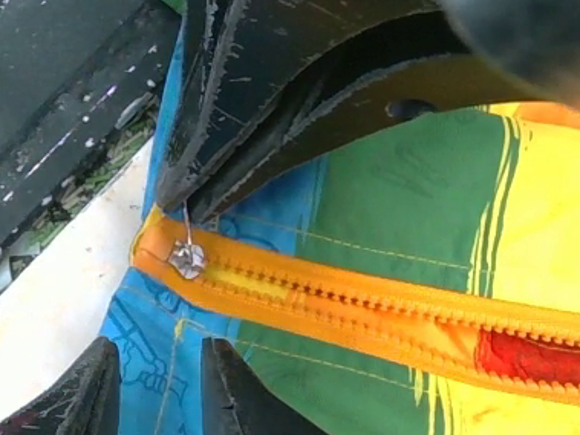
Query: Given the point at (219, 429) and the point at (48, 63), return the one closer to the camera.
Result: the point at (219, 429)
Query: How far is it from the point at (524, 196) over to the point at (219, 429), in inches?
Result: about 4.7 inches
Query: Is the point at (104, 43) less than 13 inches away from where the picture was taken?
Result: yes
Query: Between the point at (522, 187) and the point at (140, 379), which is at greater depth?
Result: the point at (522, 187)
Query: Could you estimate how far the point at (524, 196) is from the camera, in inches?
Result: about 7.6 inches
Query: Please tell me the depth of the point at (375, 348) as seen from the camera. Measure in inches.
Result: about 7.1 inches
